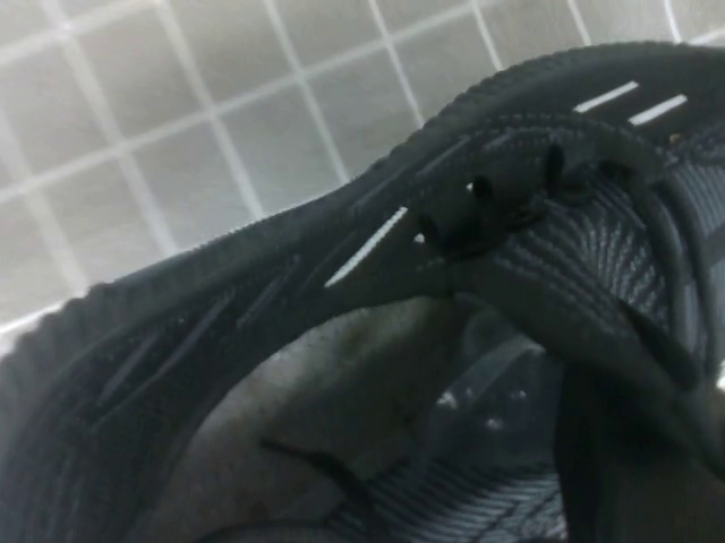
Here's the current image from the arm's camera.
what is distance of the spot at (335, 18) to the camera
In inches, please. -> It's 10.9 inches away.
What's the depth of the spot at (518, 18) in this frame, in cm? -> It's about 28.4 centimeters away.
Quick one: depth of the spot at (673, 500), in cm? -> 7.5 centimeters.
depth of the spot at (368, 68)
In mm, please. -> 279 millimeters, roughly.
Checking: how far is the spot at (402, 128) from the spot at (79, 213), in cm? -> Best guess: 13.5 centimeters.
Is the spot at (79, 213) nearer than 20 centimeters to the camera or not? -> no
